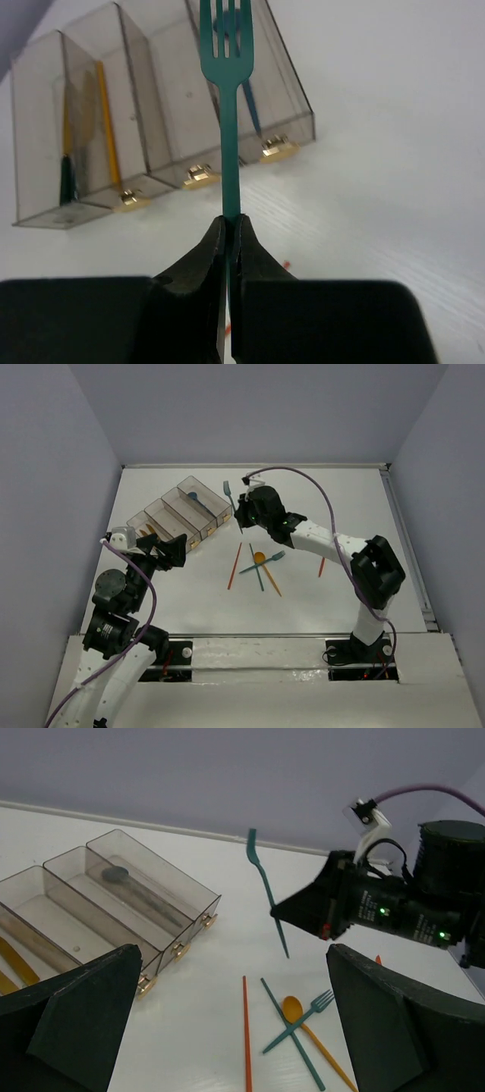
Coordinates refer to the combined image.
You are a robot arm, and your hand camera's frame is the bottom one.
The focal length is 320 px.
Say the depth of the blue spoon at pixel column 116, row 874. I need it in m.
0.519 m

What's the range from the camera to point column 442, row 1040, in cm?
6.3 cm

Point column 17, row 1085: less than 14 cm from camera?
yes

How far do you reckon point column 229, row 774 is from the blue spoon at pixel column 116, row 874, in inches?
13.3 in

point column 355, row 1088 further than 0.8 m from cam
no

